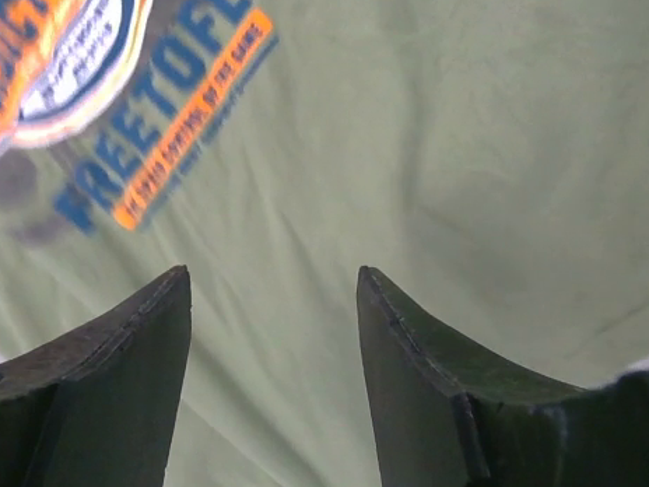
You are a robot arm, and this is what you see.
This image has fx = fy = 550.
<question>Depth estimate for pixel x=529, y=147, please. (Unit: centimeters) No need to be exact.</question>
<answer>27</answer>
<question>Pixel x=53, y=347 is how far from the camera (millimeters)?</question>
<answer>90</answer>
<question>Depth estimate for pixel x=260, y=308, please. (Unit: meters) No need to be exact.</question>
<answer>0.30</answer>
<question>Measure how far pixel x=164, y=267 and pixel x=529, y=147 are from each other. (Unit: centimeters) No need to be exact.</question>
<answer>20</answer>
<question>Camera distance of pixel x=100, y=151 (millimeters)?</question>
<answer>282</answer>
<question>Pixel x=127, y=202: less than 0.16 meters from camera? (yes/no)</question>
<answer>No.</answer>
